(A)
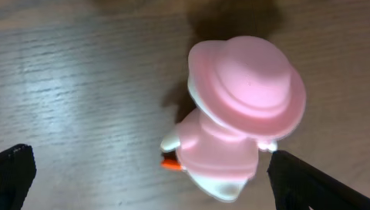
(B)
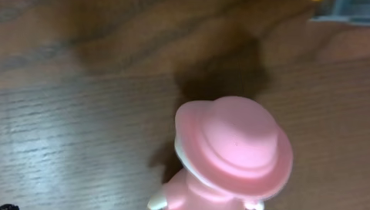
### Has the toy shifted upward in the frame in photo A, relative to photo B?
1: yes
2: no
1: yes

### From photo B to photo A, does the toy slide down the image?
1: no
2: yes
1: no

